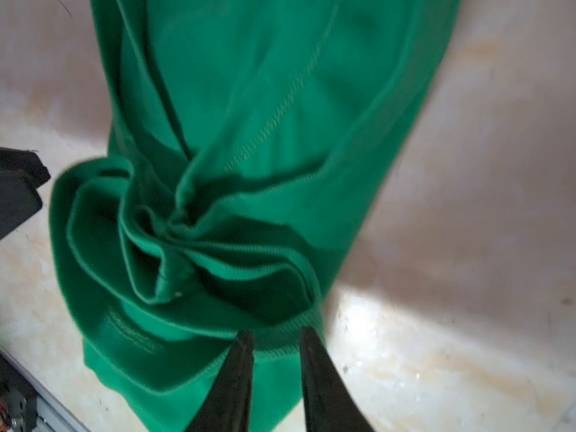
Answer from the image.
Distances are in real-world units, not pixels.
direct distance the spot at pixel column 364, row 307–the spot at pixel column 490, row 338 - 0.052 m
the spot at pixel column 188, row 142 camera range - 0.134 m
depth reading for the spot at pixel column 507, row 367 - 0.111 m
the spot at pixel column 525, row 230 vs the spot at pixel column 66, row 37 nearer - the spot at pixel column 525, row 230
